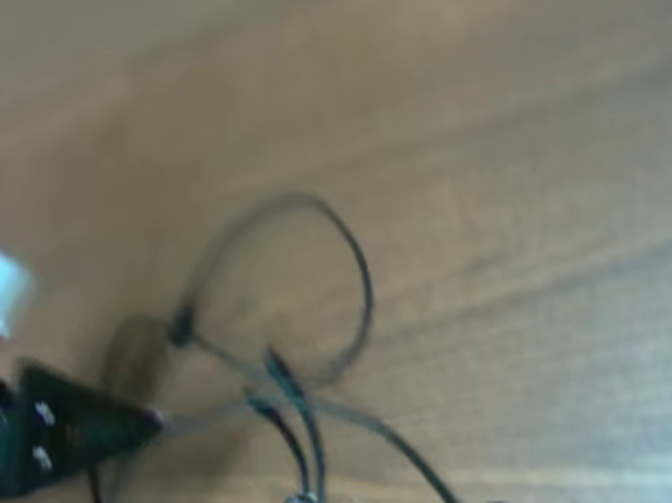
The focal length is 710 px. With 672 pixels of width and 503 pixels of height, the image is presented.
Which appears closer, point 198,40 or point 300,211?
point 300,211

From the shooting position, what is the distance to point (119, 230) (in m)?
0.63

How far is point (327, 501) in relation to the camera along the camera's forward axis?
429 millimetres

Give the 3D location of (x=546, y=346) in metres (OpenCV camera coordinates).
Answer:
(0.116, 0.053, 0.381)

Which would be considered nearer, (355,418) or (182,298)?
(355,418)

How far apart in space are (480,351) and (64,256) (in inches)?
16.46

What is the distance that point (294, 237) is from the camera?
513 mm

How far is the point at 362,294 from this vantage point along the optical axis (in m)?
0.46

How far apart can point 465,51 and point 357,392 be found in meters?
0.24

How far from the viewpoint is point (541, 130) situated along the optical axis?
42.7cm

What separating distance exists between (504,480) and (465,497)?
0.03 m

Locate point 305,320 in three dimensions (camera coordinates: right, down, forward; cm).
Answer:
(-1.9, 4.7, 48.3)

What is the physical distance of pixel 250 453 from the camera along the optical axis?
47.3cm

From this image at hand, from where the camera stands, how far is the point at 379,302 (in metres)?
0.45

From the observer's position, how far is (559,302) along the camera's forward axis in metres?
0.39

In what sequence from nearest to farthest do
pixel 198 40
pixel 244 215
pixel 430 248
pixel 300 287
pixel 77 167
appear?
pixel 430 248, pixel 300 287, pixel 244 215, pixel 198 40, pixel 77 167

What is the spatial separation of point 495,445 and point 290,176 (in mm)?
255

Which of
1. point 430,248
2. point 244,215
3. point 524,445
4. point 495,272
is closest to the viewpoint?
point 524,445

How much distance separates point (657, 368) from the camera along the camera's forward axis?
343 mm

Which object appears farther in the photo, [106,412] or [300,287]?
[300,287]

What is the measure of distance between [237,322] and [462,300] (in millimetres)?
177

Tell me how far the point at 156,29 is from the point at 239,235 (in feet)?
0.76

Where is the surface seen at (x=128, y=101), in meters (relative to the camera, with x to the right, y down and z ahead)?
(-0.190, -0.139, 0.688)
